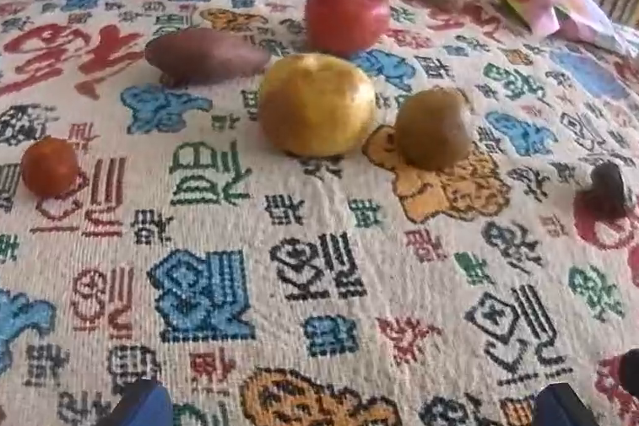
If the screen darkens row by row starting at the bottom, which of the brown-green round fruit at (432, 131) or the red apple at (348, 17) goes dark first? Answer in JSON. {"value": "the brown-green round fruit"}
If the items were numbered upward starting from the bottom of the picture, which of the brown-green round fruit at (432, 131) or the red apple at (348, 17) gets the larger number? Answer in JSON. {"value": "the red apple"}
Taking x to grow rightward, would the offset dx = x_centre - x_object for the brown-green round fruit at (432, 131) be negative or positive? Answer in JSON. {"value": "negative"}
